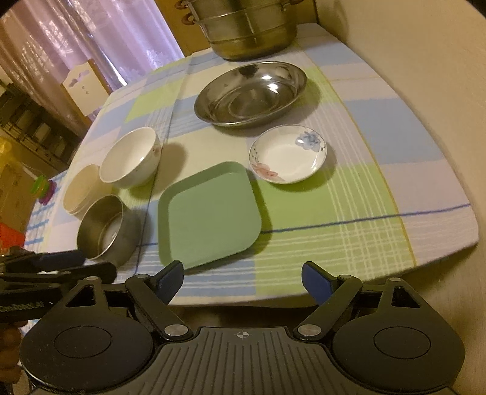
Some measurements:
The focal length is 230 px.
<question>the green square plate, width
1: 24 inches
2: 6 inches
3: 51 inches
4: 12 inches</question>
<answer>2</answer>
